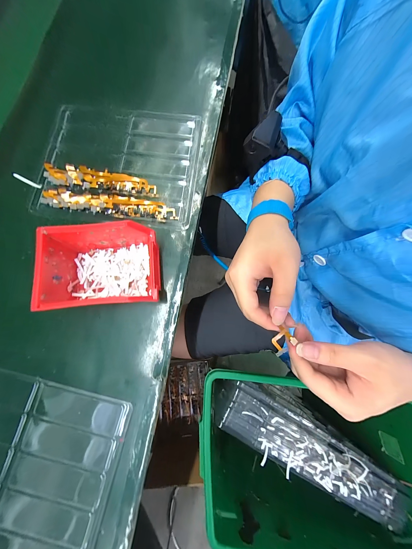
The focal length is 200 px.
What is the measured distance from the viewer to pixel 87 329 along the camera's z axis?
29.8cm

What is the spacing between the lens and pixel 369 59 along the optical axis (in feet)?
0.54

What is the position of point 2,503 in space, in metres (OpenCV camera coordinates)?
(-0.263, 0.297, 0.255)

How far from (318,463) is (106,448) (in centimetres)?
42.6

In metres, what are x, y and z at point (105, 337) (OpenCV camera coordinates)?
(-0.150, 0.094, 0.294)

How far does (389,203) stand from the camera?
0.18 m

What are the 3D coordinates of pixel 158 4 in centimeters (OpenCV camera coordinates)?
(-16.7, -94.3, 68.7)

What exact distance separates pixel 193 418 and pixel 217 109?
40.29 inches

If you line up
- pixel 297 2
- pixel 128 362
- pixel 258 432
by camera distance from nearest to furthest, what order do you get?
pixel 128 362
pixel 258 432
pixel 297 2

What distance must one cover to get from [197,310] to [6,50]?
109.5cm

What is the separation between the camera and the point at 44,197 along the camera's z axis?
337 mm

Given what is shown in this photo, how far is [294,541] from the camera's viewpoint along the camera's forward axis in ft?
1.23

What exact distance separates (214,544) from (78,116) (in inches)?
32.40

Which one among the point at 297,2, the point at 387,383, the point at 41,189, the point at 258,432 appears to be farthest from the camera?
the point at 297,2

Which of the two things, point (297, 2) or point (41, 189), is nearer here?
point (41, 189)

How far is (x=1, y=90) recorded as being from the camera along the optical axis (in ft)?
2.41

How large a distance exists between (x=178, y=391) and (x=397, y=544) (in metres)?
0.66

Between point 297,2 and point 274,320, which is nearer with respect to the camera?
point 274,320

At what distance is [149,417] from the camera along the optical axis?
0.889 ft

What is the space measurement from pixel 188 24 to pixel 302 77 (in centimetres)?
92.1

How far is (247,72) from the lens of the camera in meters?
0.83

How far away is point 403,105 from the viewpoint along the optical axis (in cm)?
14.9

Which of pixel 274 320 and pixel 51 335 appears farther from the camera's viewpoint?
pixel 51 335
